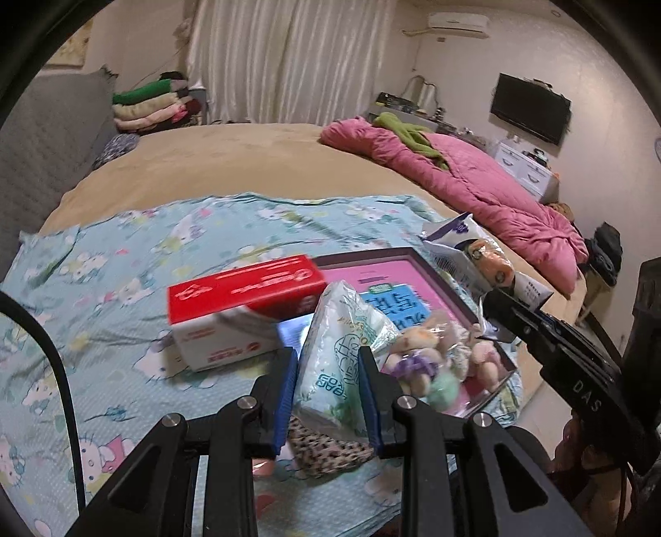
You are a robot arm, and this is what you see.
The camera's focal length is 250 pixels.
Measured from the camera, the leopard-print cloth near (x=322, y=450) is 0.200 meters away.
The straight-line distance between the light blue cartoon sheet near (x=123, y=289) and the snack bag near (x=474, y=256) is 0.453 meters.
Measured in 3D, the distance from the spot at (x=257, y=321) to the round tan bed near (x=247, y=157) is 0.794 meters.
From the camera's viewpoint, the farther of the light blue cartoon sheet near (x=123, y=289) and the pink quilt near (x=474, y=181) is the pink quilt.
